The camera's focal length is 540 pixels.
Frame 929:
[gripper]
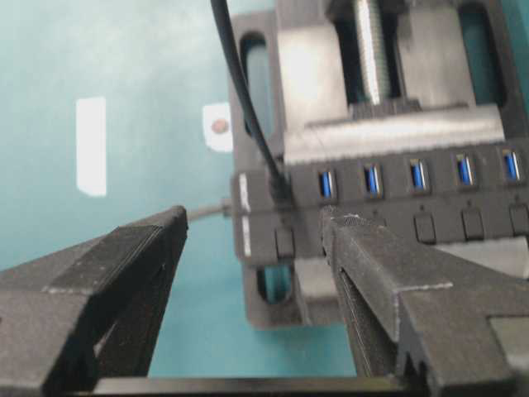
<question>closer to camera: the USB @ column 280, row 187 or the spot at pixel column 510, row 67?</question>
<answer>USB @ column 280, row 187</answer>
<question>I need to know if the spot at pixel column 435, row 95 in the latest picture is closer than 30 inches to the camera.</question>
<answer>yes</answer>
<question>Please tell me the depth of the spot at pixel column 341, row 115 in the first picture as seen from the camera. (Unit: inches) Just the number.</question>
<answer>11.1</answer>
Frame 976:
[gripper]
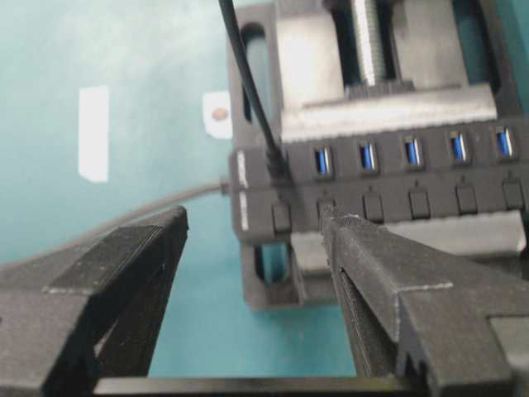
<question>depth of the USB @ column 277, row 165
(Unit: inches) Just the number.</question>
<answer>9.4</answer>
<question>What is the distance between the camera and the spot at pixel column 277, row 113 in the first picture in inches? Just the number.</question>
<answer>12.1</answer>
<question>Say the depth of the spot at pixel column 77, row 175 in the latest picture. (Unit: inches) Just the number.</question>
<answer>12.8</answer>
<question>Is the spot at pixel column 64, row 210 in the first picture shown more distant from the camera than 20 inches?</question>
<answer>no</answer>
